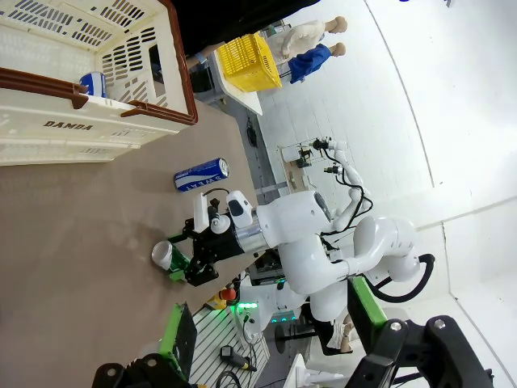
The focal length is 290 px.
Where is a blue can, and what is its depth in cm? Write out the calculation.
Location: (203, 173)
Endpoints: (175, 184), (227, 166)
Size in pixels = √((227 - 175)² + (184 - 166)²) = 55 px
Actual size ≈ 13.8 cm
Depth = focal length × actual size / size in pixels = 290 × 13.8 / 55 = 72.8 cm
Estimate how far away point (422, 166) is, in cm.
381.2
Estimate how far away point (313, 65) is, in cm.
305.3
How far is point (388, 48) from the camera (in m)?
3.65
